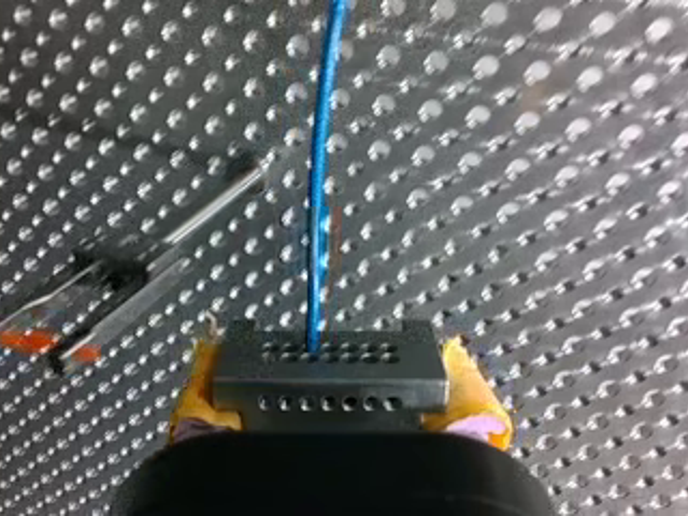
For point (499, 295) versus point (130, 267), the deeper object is point (499, 295).
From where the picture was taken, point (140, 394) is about 15.7 inches away.
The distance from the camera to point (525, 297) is 11.9 inches.
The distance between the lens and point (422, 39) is 10.5 inches.
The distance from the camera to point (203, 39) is 11.5 inches.
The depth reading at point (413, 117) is 11.1 inches.
